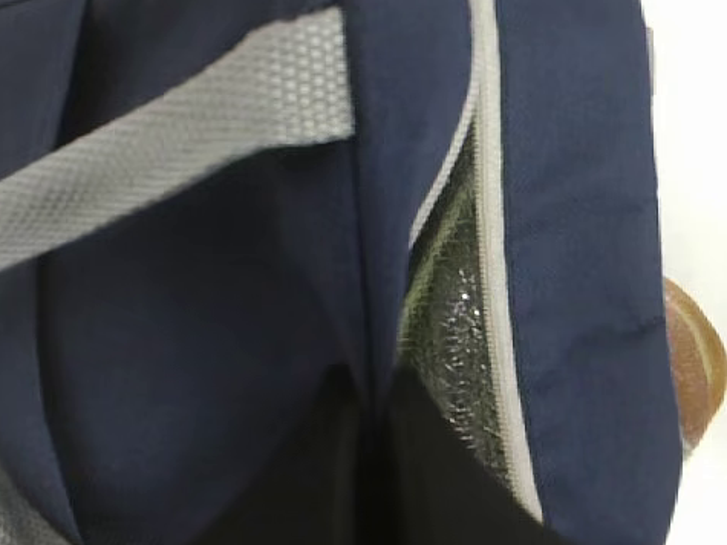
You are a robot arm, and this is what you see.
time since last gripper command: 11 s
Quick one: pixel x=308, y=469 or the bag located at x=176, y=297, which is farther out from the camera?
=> bag located at x=176, y=297
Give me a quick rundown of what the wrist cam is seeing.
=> Close-up of a navy fabric bag with a light grey woven strap and a partly open zip showing a shiny lining. The dark gripper fingers are blurry at the bottom centre. A rounded brownish-orange object pokes out on the right against a white surface.
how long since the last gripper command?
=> 11 s
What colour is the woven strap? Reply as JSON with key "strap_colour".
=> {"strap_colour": "light grey"}
